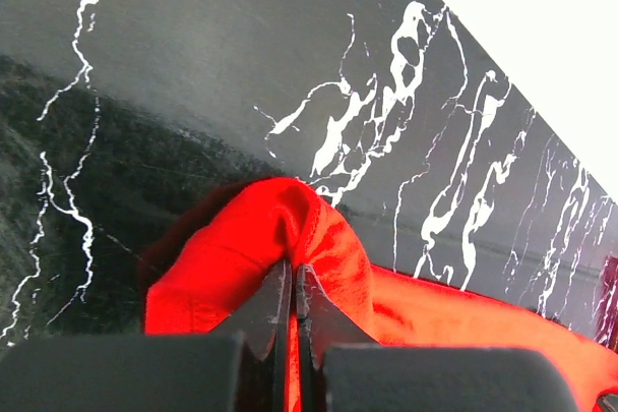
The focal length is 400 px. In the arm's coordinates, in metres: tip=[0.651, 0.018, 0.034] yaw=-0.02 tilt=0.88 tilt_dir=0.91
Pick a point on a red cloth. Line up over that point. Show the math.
Red cloth: pixel (276, 218)
Where the gripper would land: (272, 263)
Error right in the picture ≈ -0.007 m
Error up in the picture ≈ 0.022 m
Picture right, in the arm's axes = (cos(yaw), sin(yaw)) = (cos(-0.02), sin(-0.02)) = (1.000, -0.020)
Picture up, in the arm's axes = (-sin(yaw), cos(yaw)) = (0.020, 1.000)
Move = error right * picture right + error up * picture up = -0.007 * (1.000, -0.020) + 0.022 * (0.020, 1.000) = (-0.007, 0.022) m
Target = tip + move = (0.651, 0.018) + (-0.007, 0.022) = (0.644, 0.040) m
Length of the move = sqrt((-0.007)^2 + 0.022^2) = 0.023 m
Already lined up (within 0.02 m)? 0.023 >= 0.02, so no
